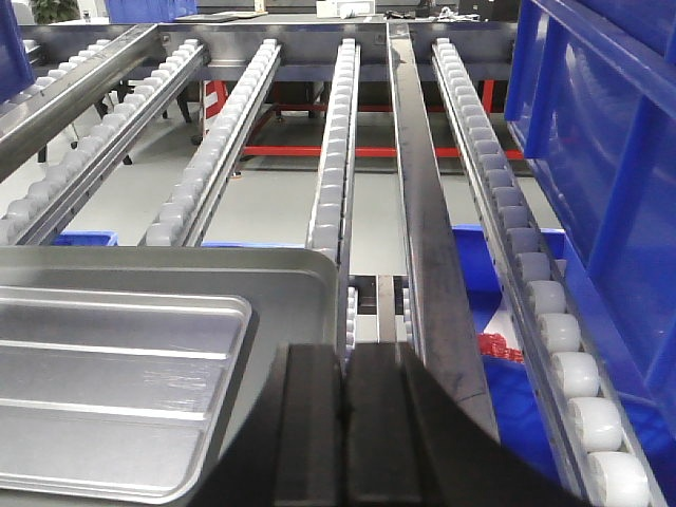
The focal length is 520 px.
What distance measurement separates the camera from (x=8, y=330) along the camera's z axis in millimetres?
344

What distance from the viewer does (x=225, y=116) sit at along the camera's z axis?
689 millimetres

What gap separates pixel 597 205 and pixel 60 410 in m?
0.381

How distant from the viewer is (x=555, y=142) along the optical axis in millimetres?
480

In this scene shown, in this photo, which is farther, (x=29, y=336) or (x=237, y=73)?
(x=237, y=73)

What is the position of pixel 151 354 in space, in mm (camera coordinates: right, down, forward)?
(-113, 73, 320)

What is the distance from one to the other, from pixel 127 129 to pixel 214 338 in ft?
1.483

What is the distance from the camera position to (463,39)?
99.0cm

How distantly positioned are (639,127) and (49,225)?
49.6cm

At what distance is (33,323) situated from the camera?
1.147 feet

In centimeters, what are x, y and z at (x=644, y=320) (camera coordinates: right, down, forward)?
(18.3, 5.0, 30.9)

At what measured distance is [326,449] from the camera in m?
0.079

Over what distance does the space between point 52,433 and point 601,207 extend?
1.255ft

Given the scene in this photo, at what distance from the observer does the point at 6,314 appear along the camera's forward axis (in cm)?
35.8

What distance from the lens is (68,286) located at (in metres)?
0.371

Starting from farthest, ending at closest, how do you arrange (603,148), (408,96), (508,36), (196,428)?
(508,36) → (408,96) → (603,148) → (196,428)

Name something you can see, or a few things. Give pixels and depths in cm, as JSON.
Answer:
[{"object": "steel bar", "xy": [423, 243], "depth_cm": 41.1}]

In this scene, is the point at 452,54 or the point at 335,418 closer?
the point at 335,418
